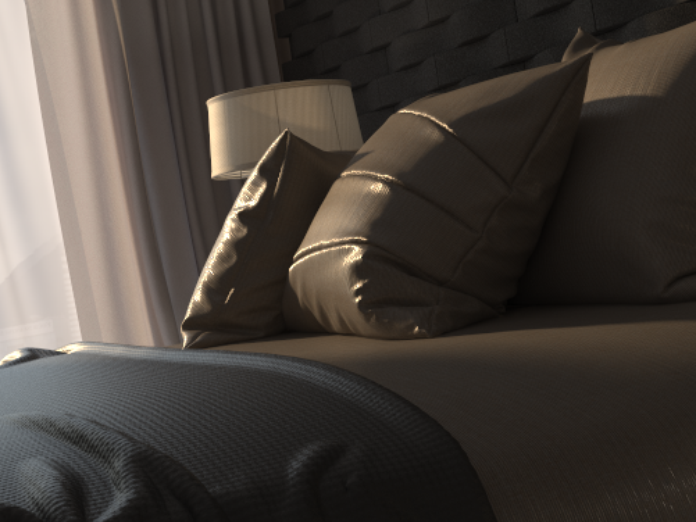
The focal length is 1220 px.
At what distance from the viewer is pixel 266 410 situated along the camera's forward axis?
1272mm

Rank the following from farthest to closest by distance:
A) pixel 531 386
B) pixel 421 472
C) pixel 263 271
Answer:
pixel 263 271 → pixel 531 386 → pixel 421 472

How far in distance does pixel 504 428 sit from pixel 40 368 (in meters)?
1.10

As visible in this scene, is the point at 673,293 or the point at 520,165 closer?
the point at 673,293

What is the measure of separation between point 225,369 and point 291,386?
0.22 meters

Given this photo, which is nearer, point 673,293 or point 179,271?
point 673,293

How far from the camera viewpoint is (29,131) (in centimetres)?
434

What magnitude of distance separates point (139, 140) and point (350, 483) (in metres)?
3.56

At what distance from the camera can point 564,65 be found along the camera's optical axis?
1.88 metres

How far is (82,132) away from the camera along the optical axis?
174 inches

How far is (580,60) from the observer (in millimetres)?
1869

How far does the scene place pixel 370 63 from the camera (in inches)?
163

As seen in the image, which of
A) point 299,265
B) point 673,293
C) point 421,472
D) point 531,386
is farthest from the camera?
point 299,265

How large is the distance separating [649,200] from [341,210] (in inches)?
19.6

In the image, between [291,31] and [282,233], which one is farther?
[291,31]

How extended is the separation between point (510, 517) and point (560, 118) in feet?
2.91

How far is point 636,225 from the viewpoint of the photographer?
1809mm

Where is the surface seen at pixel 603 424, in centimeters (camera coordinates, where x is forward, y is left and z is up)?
(126, -26, -16)

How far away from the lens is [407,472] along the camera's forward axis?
113 centimetres

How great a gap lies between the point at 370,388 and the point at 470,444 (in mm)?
128

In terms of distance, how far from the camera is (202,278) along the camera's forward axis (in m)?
2.37

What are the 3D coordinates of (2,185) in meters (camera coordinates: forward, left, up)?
(4.32, 1.22, 0.27)

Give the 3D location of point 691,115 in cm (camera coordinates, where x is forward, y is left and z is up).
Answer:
(182, -52, 22)
